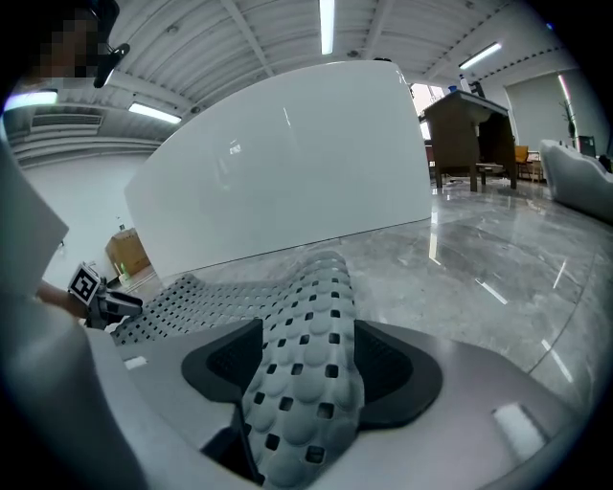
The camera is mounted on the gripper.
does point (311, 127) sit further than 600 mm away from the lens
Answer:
no
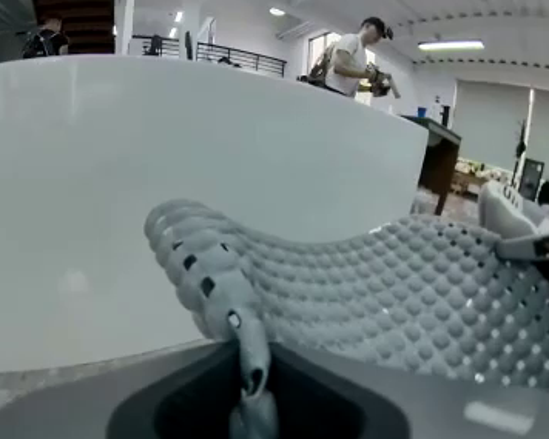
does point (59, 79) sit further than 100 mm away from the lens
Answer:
yes
